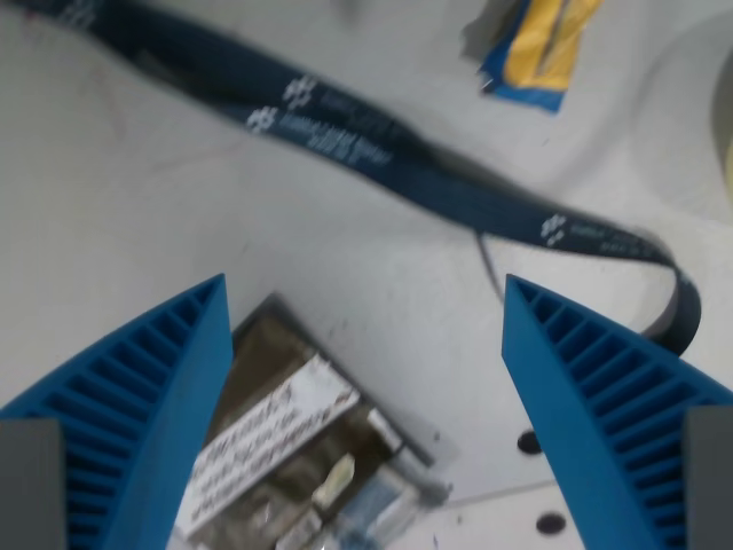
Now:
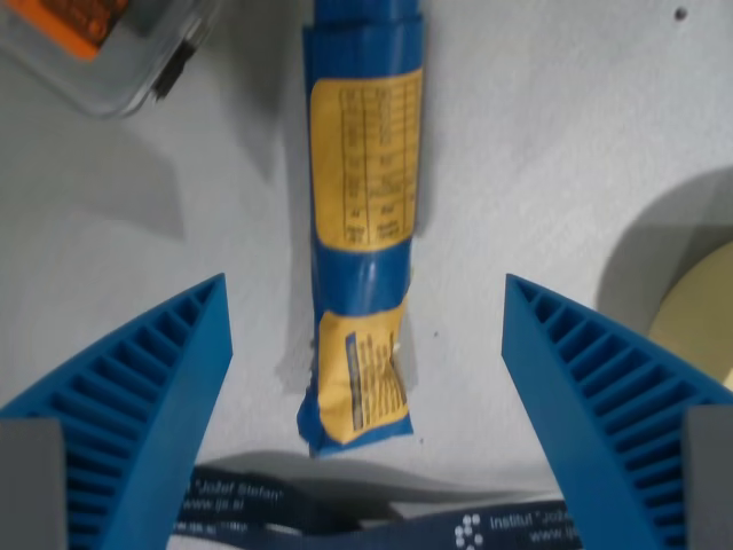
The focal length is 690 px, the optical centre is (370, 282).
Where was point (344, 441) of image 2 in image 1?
[519, 86]
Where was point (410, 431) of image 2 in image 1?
[556, 111]
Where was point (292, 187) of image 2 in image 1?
out of view
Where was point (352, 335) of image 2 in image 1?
out of view
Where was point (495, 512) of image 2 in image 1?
[581, 219]
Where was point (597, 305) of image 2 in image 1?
[726, 65]
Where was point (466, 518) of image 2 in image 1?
[559, 215]
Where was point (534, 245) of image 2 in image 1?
out of view
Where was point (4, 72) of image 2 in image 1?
out of view
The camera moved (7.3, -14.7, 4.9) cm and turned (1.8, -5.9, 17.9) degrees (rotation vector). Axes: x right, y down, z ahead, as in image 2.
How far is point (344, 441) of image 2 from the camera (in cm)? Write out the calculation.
Same point in image 1: (519, 86)
Lens distortion: small
With the camera's turn undone = (519, 86) rotated by (-1.8, 5.9, -17.9) degrees = (526, 57)
Disparity in y = 57 − 441 = -384 px
Pixels from centre = 57 − 282 = -225 px
Depth = (focal length × move down − pixels from centre × move ahead) ÷ disparity = (690 × (-14.7) − (-225) × 4.9) ÷ (-384) = (-10143 − (-1102.5)) ÷ (-384) = -9040.5 ÷ (-384) = 23.5 cm
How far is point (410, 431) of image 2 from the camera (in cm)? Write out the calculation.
Same point in image 1: (556, 111)
Lens distortion: small
With the camera's turn undone = (556, 111) rotated by (-1.8, 5.9, -17.9) degrees = (571, 68)
Disparity in y = 68 − 431 = -363 px
Pixels from centre = 68 − 282 = -214 px
Depth = (focal length × move down − pixels from centre × move ahead) ÷ disparity = (690 × (-14.7) − (-214) × 4.9) ÷ (-363) = (-10143 − (-1048.6)) ÷ (-363) = -9094.4 ÷ (-363) = 25.1 cm
